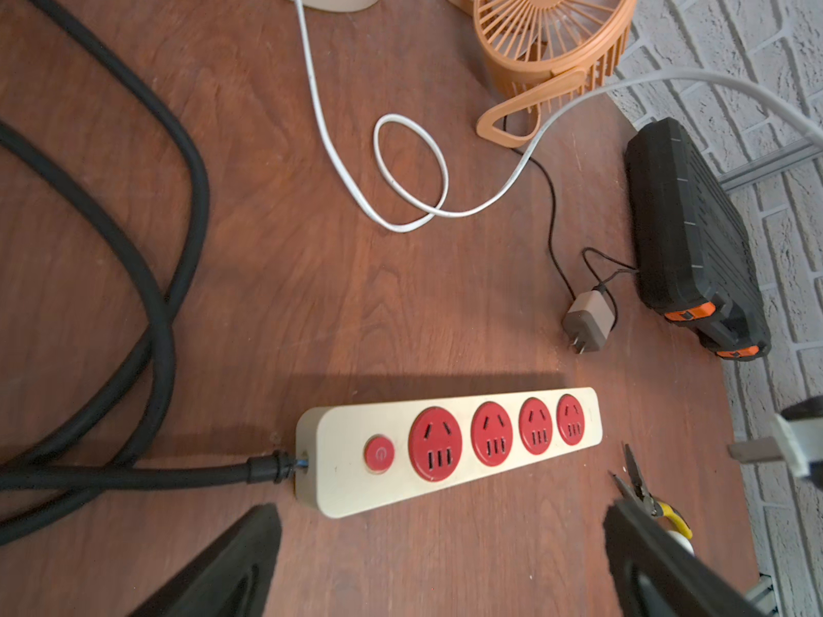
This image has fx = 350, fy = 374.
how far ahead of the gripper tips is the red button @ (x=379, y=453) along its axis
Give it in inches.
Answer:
2.2 in.
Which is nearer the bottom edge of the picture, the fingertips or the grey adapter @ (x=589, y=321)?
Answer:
The fingertips.
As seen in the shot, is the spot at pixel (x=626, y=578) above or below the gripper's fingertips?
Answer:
Below.
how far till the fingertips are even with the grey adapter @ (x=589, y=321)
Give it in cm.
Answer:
21.9 cm.
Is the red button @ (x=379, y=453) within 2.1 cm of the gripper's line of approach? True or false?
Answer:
False.
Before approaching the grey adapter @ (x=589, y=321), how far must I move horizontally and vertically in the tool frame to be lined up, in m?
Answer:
0.132 m to the right / 0.060 m down.
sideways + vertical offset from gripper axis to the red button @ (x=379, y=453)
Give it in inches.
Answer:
1.2 in to the left / 1.6 in down.
